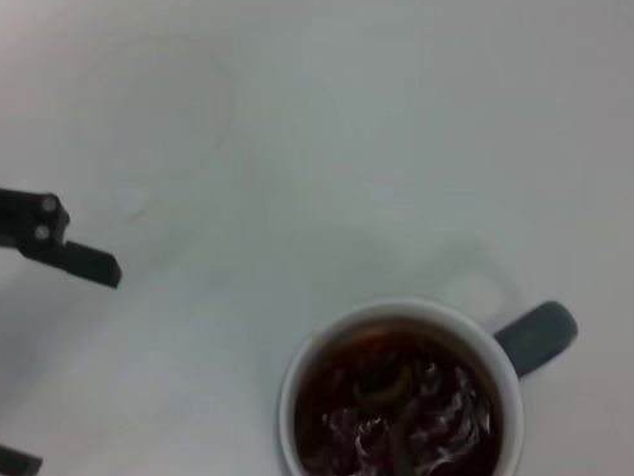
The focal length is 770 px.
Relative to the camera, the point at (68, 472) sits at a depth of 33.2cm.
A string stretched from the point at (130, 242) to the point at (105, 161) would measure 4.6cm.
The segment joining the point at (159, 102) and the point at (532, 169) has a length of 18.7cm.
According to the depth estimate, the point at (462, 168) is 36.8cm from the camera.
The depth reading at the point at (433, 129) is 37.6cm.
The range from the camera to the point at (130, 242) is 36.6cm.
